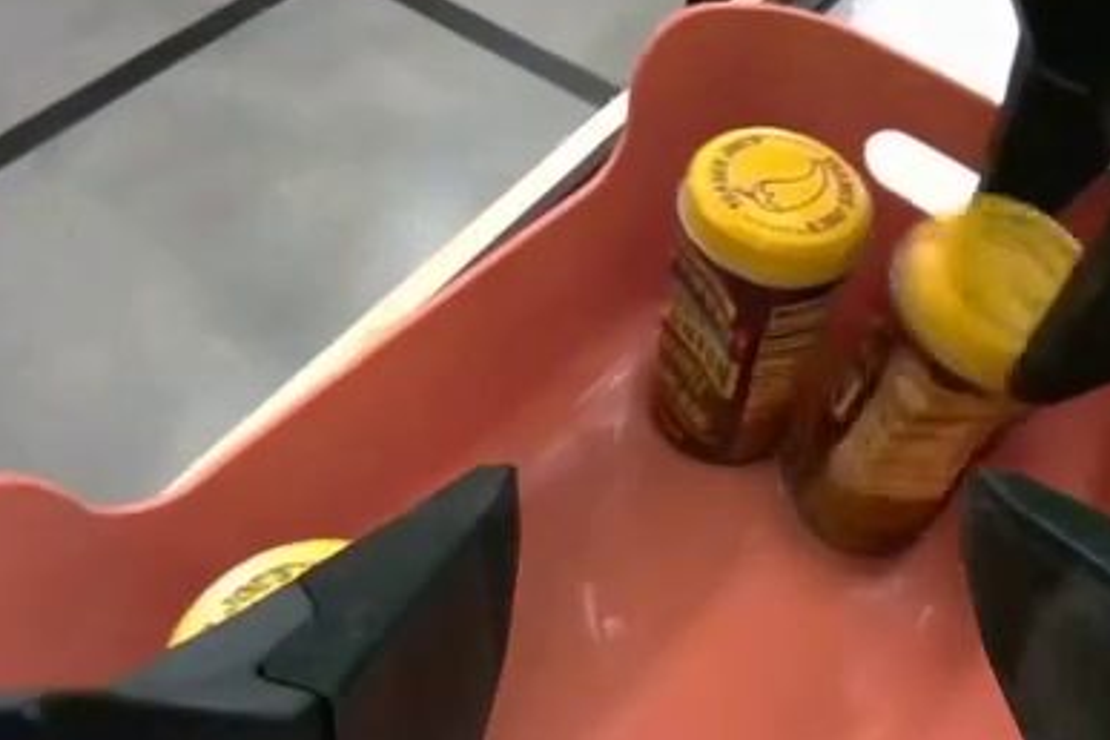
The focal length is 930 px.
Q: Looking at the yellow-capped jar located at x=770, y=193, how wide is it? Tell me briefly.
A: Something like 1.7 inches.
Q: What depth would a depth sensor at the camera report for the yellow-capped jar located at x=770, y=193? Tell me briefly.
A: The depth is 9.4 inches.
